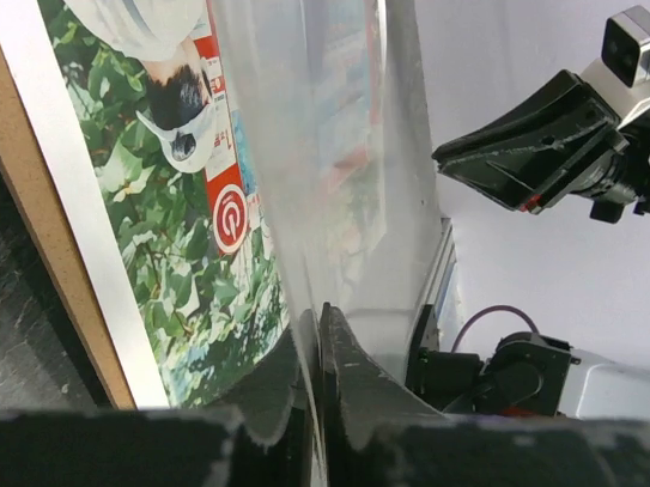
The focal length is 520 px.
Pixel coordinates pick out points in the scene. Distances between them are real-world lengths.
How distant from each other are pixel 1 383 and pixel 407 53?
0.53m

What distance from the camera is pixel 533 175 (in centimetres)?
40.5

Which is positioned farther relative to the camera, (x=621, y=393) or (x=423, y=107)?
(x=423, y=107)

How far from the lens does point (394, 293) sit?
484 mm

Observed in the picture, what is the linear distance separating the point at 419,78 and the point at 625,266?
1.325ft

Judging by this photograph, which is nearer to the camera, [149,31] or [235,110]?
[149,31]

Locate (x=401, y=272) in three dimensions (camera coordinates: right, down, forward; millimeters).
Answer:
(75, 28, 510)

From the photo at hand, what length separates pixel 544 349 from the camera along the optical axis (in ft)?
1.58

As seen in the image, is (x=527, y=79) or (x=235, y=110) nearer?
(x=235, y=110)

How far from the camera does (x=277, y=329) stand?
0.26 meters

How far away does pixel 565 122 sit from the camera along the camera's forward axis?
383 millimetres

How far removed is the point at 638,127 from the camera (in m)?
0.43

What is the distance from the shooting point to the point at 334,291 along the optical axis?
338 mm

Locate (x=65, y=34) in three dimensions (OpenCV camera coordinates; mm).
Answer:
(-65, -53, 130)

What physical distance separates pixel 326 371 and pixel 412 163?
497 mm

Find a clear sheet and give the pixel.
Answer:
[338,142]

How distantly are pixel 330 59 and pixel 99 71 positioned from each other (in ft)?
0.59

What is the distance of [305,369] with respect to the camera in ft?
0.32
